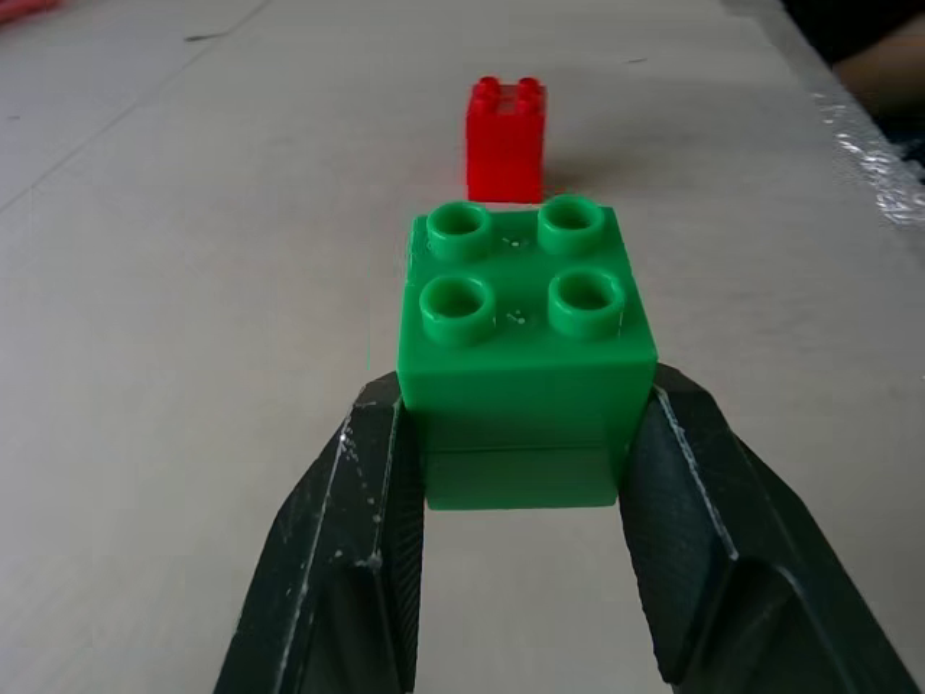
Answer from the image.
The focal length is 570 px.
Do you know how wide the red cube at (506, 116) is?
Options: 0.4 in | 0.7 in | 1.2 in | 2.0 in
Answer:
1.2 in
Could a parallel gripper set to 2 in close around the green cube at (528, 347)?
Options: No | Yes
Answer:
Yes
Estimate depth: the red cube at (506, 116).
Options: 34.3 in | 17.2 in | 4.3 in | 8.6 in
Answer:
8.6 in
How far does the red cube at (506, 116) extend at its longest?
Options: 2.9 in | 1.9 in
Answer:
1.9 in
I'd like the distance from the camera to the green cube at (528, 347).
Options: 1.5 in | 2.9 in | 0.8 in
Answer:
2.9 in
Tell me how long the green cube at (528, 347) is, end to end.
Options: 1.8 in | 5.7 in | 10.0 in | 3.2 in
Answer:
1.8 in
